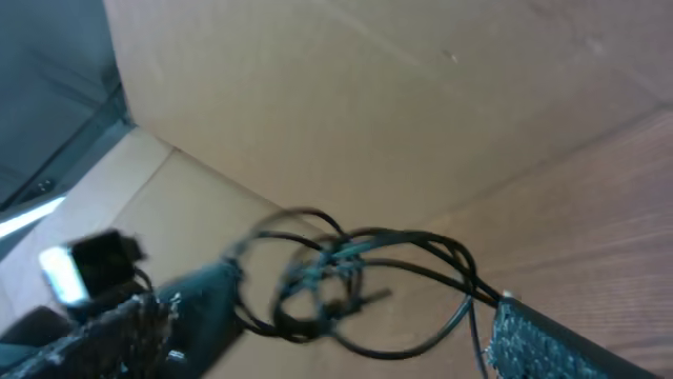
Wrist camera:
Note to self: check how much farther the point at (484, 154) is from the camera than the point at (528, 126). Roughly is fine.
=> Close to 7cm.
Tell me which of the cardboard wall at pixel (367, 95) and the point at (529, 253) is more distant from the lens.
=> The cardboard wall at pixel (367, 95) lies farther out.
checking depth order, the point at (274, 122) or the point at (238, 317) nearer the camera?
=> That's the point at (238, 317).
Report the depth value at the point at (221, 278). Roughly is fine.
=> 21cm, roughly.
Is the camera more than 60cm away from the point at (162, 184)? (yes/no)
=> yes
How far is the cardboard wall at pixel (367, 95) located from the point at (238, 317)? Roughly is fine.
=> Just about 40cm.
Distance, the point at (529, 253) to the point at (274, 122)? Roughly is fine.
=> About 50cm, straight-line.
